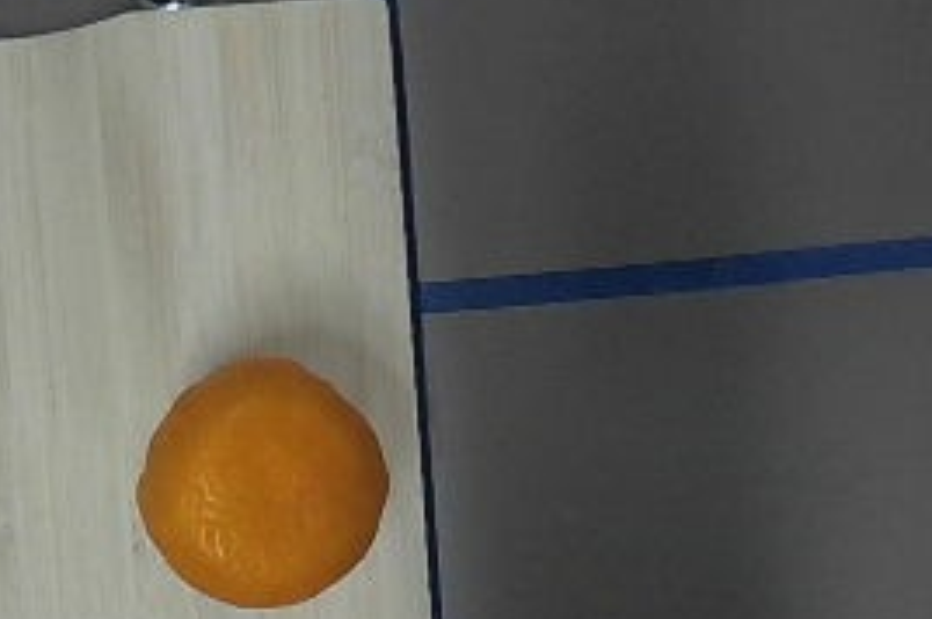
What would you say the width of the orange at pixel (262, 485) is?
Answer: 0.071 meters
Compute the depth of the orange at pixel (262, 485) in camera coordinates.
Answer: 0.445 meters
